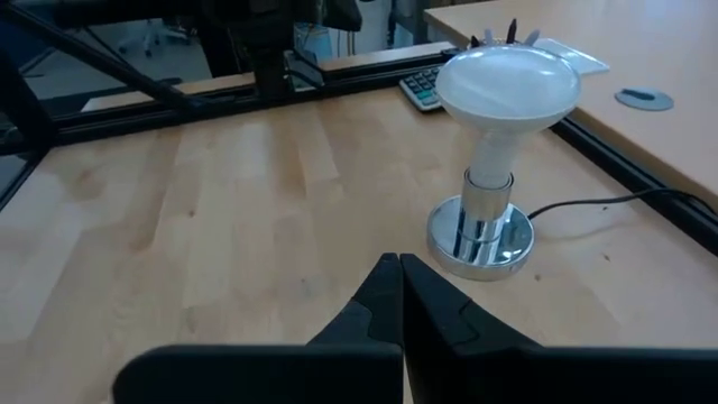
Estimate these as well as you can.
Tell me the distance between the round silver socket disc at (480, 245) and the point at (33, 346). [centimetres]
39.4
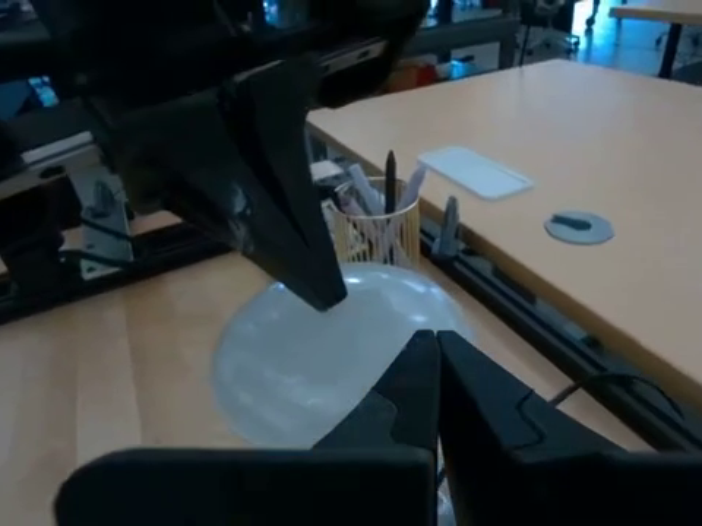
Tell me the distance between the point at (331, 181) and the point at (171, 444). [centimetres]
40.0
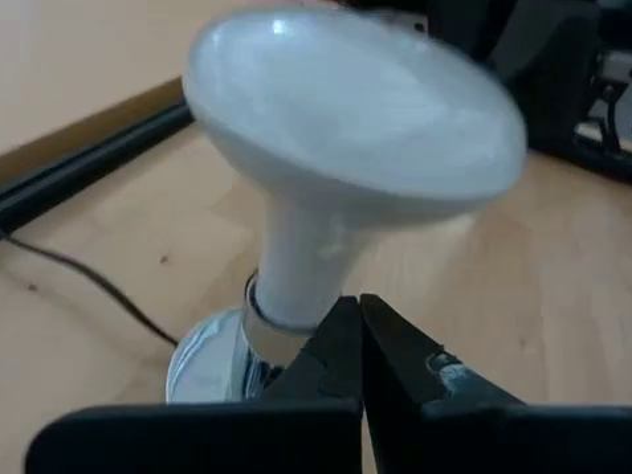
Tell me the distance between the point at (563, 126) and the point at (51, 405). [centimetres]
26.7
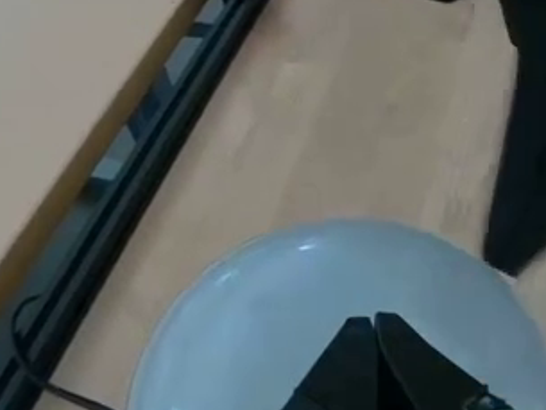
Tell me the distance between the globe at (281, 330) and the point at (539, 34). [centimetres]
8.9
